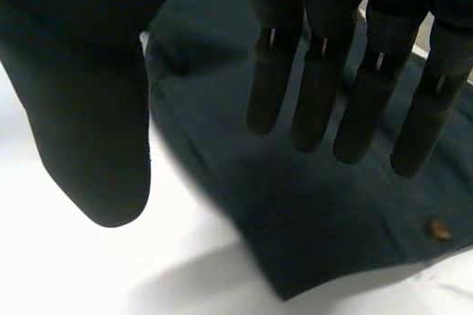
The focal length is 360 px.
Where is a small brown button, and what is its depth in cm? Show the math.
Location: (436, 229)
Edges: (427, 225), (451, 235)
Size in pixels = √((451 - 427)² + (235 - 225)²) = 26 px
Real size ≈ 2.0 cm
Depth = focal length · real size / size in pixels = 360 · 2.0 / 26 = 27.7 cm
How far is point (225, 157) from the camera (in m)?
0.262
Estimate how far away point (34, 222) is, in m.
0.209
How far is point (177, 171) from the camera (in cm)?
25.1
